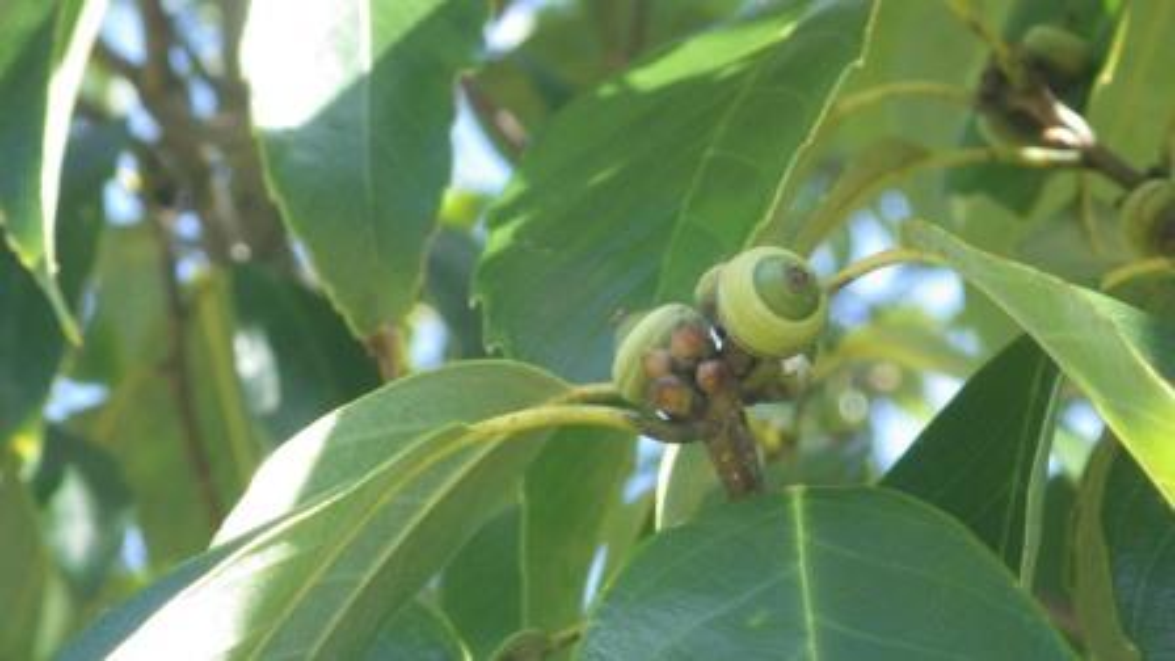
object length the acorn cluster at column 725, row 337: 2 centimeters
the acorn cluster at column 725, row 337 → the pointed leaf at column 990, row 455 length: 4 centimeters
